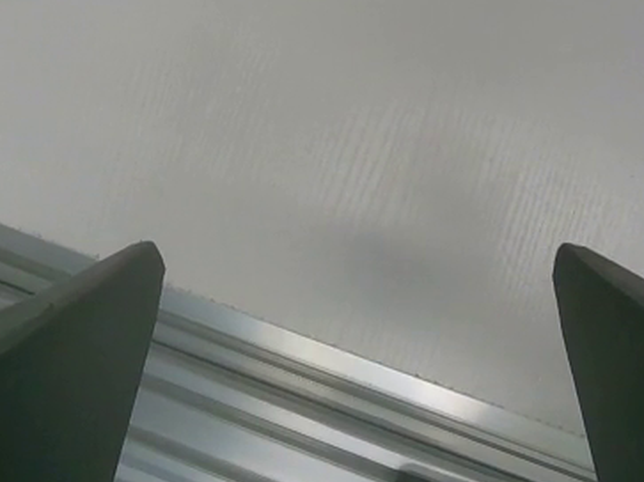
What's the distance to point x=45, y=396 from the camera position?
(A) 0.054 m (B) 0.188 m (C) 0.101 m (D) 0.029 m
(C) 0.101 m
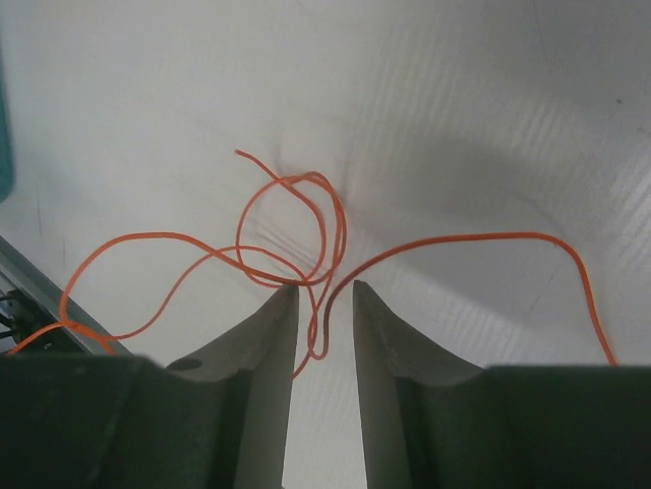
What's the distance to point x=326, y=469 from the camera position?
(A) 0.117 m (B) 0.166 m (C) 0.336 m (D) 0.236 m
(D) 0.236 m
